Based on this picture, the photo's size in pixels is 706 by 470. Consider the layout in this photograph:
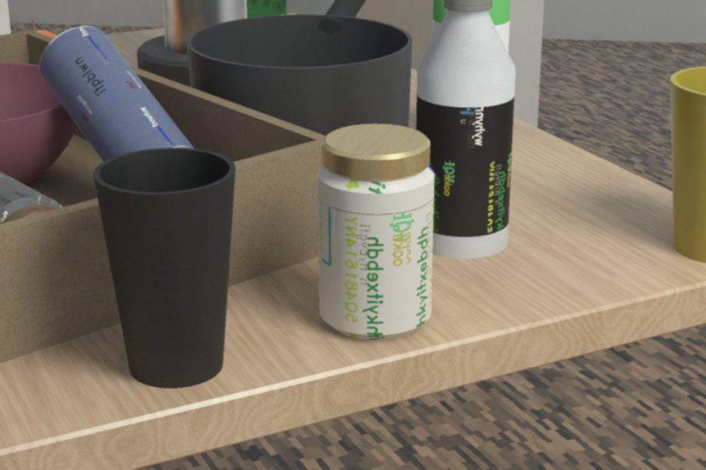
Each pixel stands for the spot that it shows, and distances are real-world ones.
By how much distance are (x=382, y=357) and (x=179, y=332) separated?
0.382 feet

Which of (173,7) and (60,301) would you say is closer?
(60,301)

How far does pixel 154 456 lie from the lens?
26.28 inches

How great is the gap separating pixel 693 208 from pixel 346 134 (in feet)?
0.796

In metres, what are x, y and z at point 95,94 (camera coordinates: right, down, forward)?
(-0.170, -0.093, 0.867)

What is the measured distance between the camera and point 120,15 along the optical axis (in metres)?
4.241

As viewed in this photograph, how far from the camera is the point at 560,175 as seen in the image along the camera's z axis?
3.244 ft

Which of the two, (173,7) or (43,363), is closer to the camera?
(43,363)

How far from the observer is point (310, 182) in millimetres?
823

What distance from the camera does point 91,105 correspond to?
86.6cm

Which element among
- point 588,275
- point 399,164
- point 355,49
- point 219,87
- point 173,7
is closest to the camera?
point 399,164

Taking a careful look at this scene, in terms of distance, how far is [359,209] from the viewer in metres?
0.701

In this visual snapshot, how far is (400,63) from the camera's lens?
95.9cm

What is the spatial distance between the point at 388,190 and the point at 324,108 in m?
0.243

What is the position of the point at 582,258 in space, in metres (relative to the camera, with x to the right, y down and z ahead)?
(0.148, 0.015, 0.843)

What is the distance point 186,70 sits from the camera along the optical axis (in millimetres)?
1166

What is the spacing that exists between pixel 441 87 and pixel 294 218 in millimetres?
123
